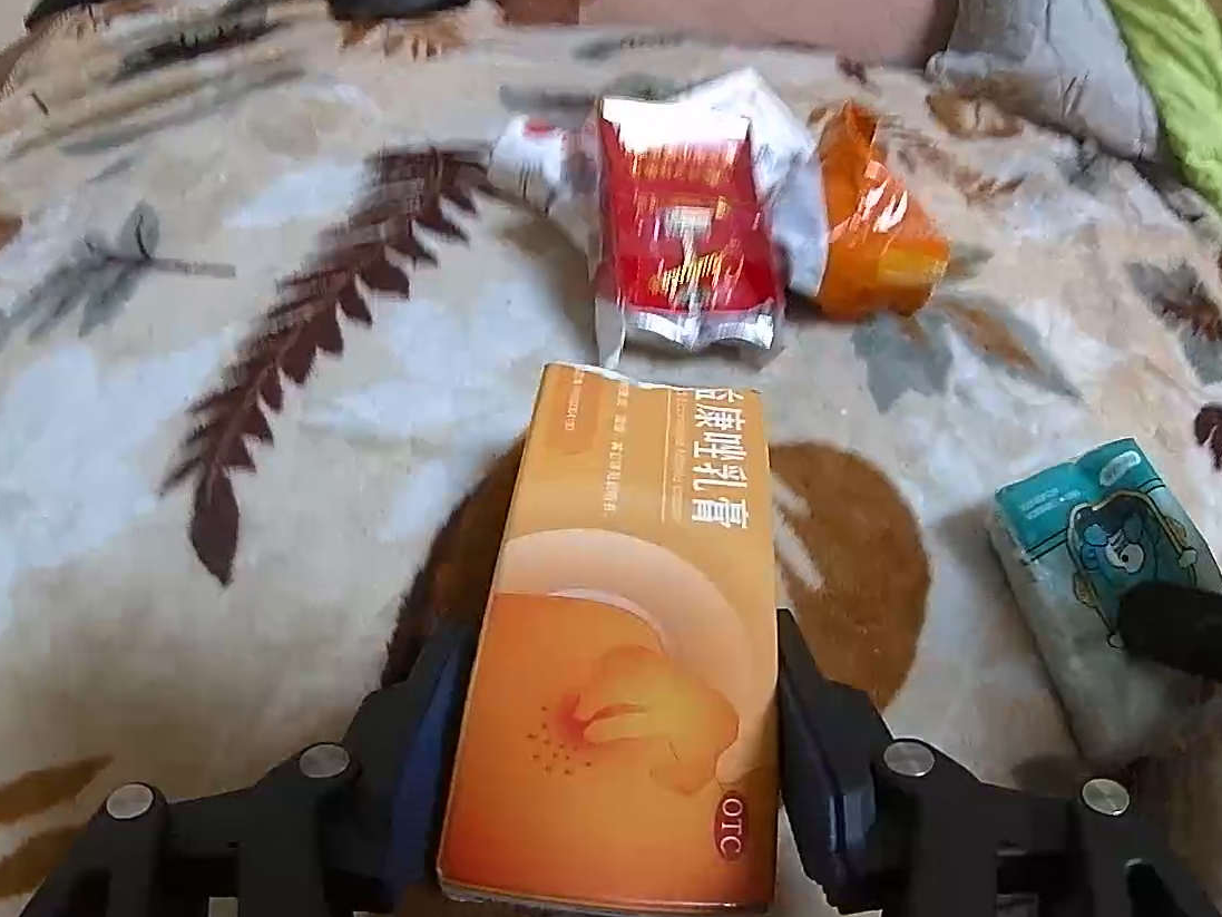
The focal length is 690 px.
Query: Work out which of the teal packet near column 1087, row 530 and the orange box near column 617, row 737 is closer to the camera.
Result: The orange box, it seems.
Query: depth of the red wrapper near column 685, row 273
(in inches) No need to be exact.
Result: I'd say 8 in.
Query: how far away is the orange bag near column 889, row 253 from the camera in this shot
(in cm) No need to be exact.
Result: The depth is 21 cm.
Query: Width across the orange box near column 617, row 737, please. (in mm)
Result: 45 mm wide.
